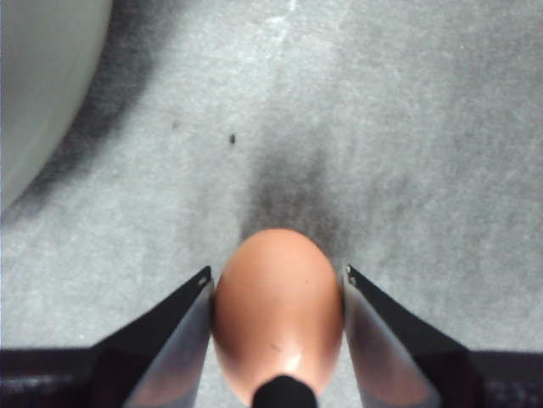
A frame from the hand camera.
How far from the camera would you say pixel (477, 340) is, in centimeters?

14.0 cm

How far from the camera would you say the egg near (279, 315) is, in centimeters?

10.3 cm

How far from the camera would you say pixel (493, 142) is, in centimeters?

13.9 cm

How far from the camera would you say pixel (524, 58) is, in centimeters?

13.8 cm

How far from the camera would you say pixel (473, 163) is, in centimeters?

14.0 cm

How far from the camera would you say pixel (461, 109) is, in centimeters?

14.1 cm

